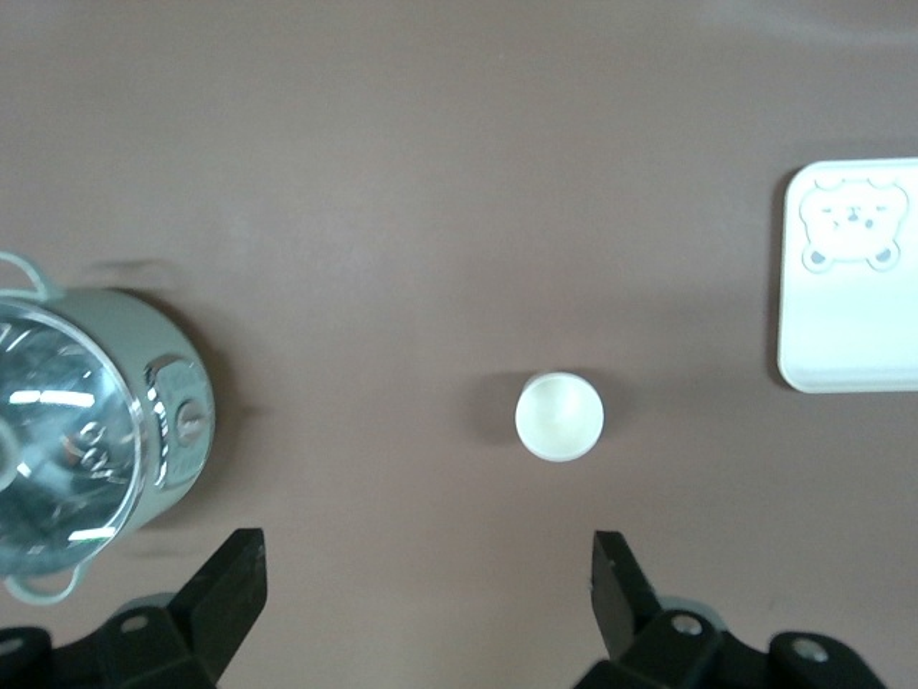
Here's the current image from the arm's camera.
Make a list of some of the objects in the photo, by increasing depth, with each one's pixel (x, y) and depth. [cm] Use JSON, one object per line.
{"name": "white round cup", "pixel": [558, 415], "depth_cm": 48.7}
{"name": "white rectangular tray", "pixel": [848, 322], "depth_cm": 54.7}

